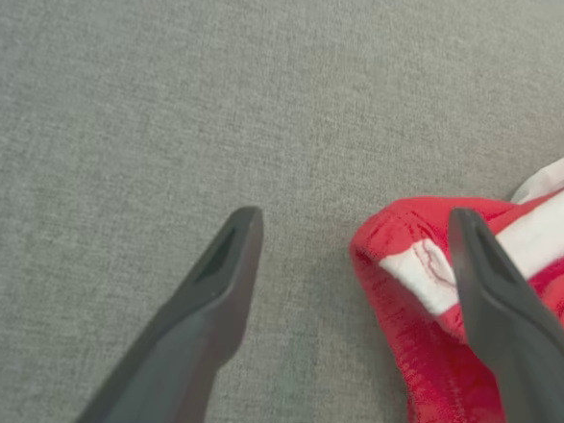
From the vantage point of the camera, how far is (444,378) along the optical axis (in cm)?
15.4

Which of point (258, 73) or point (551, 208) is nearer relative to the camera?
point (551, 208)

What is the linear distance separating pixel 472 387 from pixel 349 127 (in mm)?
117

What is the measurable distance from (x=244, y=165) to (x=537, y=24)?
236 millimetres

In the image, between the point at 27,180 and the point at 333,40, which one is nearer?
the point at 27,180

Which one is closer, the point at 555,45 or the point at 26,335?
the point at 26,335

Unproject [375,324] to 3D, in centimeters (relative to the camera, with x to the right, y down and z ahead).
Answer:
(3.6, 4.3, 17.6)

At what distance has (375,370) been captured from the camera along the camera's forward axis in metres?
0.170

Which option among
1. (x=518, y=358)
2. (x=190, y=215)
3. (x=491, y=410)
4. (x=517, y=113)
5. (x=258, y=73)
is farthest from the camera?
(x=517, y=113)

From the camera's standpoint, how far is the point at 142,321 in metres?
0.159

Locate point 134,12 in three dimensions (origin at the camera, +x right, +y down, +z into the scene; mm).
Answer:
(-62, -85, 205)

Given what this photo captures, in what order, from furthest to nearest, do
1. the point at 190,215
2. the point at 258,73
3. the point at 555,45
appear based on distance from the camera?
1. the point at 555,45
2. the point at 258,73
3. the point at 190,215

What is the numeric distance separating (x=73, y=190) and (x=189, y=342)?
11.4 centimetres

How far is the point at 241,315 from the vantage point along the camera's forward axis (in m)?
0.088

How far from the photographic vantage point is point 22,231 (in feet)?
0.529

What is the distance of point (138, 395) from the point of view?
67mm

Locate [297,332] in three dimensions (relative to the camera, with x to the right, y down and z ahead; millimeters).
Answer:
(6, 43, 168)

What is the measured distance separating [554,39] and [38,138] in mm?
301

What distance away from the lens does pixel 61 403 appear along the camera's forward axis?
0.480 ft

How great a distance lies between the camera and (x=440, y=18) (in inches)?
10.15

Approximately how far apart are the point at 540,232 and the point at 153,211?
0.135 meters

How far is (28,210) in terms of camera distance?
0.164 meters

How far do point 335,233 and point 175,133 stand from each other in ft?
0.241
